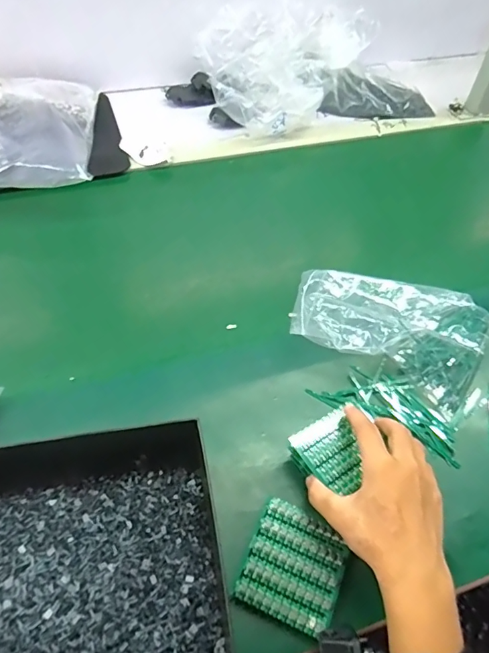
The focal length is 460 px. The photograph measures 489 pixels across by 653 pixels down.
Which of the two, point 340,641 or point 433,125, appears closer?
point 340,641

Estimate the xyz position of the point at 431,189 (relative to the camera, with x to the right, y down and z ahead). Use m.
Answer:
(0.402, -0.294, 0.998)

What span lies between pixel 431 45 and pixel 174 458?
1.139 m

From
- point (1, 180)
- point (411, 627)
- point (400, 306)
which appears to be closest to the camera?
point (411, 627)

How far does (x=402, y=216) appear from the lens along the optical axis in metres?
1.014

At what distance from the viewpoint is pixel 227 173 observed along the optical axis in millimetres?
827

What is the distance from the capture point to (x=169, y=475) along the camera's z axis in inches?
16.10

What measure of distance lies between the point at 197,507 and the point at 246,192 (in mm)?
620

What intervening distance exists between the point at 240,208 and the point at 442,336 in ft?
1.541

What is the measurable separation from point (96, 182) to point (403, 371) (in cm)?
56.6

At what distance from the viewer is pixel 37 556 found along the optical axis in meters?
0.351

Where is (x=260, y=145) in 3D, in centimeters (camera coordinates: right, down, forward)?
(3.0, -33.0, 85.0)

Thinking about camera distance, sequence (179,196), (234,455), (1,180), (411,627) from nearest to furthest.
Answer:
(411,627) → (234,455) → (1,180) → (179,196)

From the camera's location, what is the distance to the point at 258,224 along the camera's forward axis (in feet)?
2.980

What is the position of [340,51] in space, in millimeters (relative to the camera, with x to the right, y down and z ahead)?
(195, -558, 943)

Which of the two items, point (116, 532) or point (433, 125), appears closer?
point (116, 532)

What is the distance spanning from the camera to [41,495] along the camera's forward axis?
1.262ft

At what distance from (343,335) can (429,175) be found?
63.1cm

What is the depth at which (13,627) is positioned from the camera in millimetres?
321

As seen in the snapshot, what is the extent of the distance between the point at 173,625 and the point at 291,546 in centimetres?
11.6

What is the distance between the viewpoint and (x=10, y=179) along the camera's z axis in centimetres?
64.4

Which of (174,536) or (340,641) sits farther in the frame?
(174,536)

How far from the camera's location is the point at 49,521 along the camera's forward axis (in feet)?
1.218
